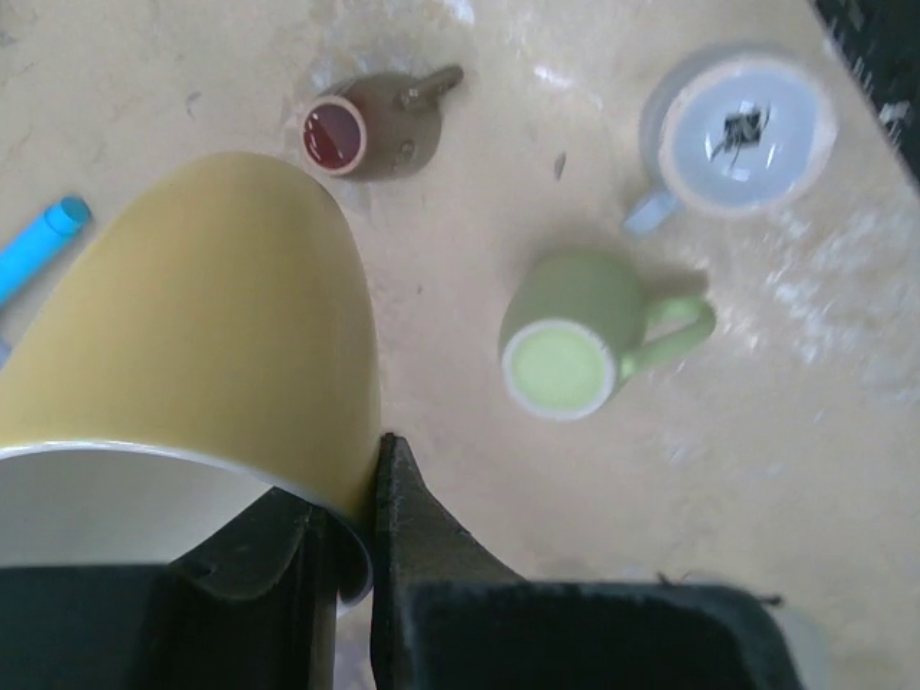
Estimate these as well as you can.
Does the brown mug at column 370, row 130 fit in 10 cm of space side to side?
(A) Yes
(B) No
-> A
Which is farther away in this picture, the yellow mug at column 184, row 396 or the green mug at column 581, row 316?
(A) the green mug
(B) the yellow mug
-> A
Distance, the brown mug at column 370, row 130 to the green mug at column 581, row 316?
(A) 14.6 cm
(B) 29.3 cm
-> A
